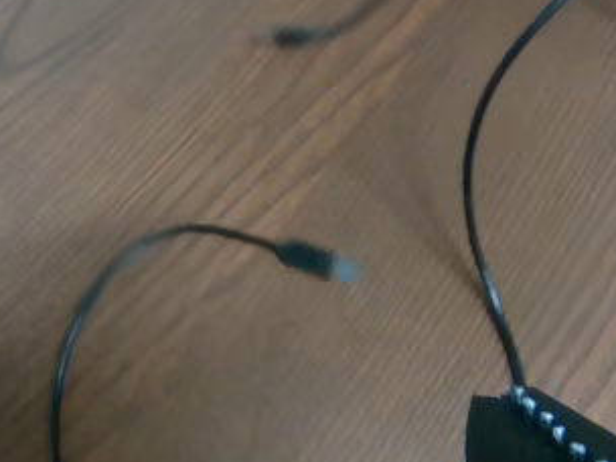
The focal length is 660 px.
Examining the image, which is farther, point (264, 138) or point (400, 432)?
point (264, 138)

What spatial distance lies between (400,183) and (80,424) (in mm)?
218

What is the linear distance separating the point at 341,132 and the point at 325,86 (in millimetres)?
38

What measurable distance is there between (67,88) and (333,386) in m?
0.269

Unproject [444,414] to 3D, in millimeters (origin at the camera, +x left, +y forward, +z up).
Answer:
(-63, 326, -86)

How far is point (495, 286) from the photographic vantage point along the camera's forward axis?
13.94 inches

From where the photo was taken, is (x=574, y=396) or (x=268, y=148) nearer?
(x=574, y=396)

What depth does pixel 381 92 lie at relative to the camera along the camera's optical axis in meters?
0.417

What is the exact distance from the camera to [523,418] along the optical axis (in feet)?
0.300

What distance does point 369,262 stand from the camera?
0.364 meters

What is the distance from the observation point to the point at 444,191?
38.2 cm

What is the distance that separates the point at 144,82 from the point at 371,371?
241mm

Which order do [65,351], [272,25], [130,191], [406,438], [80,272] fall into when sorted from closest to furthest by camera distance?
[406,438]
[65,351]
[80,272]
[130,191]
[272,25]

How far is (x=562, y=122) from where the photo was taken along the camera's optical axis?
399 mm

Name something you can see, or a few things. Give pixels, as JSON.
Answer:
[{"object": "black cables", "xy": [469, 193]}]

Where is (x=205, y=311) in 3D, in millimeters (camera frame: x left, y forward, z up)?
(56, 355, -43)

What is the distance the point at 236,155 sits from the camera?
1.314 feet

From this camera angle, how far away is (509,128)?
40.0cm
